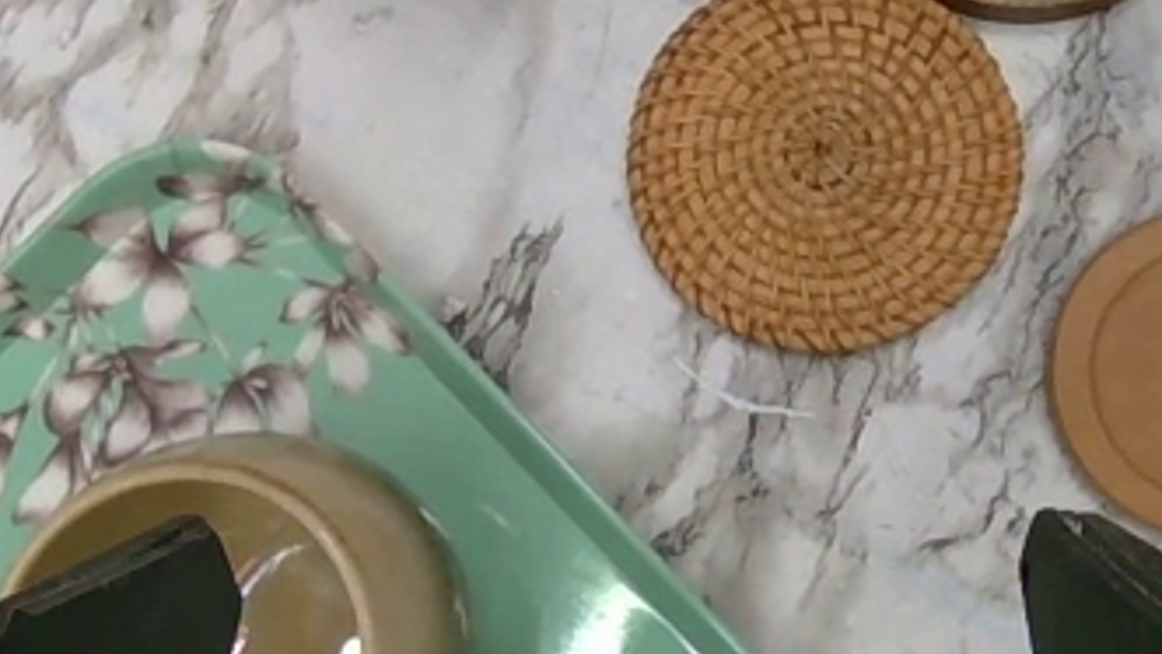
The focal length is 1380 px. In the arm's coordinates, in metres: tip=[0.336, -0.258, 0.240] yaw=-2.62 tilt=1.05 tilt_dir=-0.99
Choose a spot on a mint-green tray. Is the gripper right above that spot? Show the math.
Mint-green tray: at (183, 302)
Where the gripper would land: (746, 584)
Offset right in the picture ≈ -0.157 m
Offset up in the picture ≈ 0.080 m
Picture right, in the arm's axes = (cos(yaw), sin(yaw)) = (cos(-2.62), sin(-2.62)) = (-0.867, -0.498)
Picture up, in the arm's axes = (-sin(yaw), cos(yaw)) = (0.498, -0.867)
Move = offset right × picture right + offset up × picture up = -0.157 × (-0.867, -0.498) + 0.080 × (0.498, -0.867) = (0.176, 0.009) m
Goal = tip + move = (0.336, -0.258) + (0.176, 0.009) = (0.512, -0.249) m
Length of the move = √(0.176² + 0.009²) = 0.176 m
Lined up (within 0.02 m)? 0.176 ≥ 0.02, so no
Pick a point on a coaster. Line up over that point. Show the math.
Coaster: at (824, 166)
Where the gripper would land: (746, 584)
Offset right in the picture ≈ 0.023 m
Offset up in the picture ≈ 0.112 m
Picture right, in the arm's axes = (cos(yaw), sin(yaw)) = (cos(-2.62), sin(-2.62)) = (-0.867, -0.498)
Picture up, in the arm's axes = (-sin(yaw), cos(yaw)) = (0.498, -0.867)
Move = offset right × picture right + offset up × picture up = 0.023 × (-0.867, -0.498) + 0.112 × (0.498, -0.867) = (0.036, -0.109) m
Goal = tip + move = (0.336, -0.258) + (0.036, -0.109) = (0.372, -0.367) m
Length of the move = √(0.036² + (-0.109)²) = 0.115 m
Lined up before moving (within 0.02 m)? 0.115 ≥ 0.02, so no
